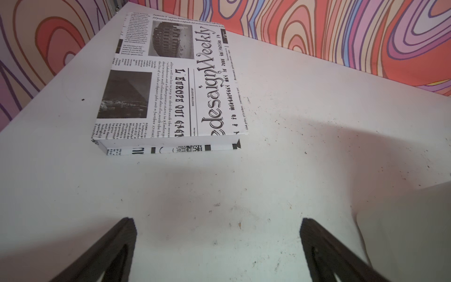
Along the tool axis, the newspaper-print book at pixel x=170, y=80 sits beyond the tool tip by 175 mm.
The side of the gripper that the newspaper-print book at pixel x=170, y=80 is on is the left.
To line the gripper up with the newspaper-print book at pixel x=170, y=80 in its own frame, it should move 80 mm left and 55 mm up.
